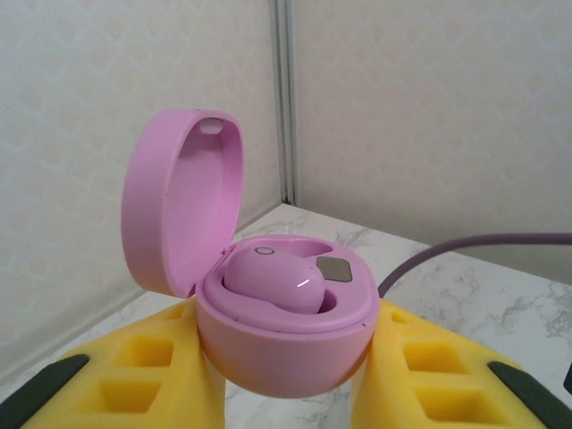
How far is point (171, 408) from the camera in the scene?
4.9 centimetres

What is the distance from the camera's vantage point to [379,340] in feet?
0.218

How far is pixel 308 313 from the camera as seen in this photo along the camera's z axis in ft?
0.218

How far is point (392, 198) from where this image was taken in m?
0.769

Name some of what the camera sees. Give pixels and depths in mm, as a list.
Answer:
- charging case (284, 332): 59 mm
- empty well (306, 246): 107 mm

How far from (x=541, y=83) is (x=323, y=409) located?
0.576 meters

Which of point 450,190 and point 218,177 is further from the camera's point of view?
point 450,190

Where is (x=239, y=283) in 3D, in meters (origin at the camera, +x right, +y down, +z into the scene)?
(-0.009, 0.014, 0.069)

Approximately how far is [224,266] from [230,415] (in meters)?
0.392

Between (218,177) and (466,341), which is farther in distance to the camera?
(218,177)

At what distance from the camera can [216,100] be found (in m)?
0.661

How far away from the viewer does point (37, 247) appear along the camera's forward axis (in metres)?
0.468

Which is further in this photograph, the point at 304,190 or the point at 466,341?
the point at 304,190

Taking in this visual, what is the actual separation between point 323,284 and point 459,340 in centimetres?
2.8

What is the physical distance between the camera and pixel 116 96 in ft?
1.645

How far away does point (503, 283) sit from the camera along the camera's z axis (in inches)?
22.69

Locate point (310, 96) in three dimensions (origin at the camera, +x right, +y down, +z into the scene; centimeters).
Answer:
(6.0, -26.7, 79.0)

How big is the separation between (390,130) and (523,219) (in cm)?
29.7
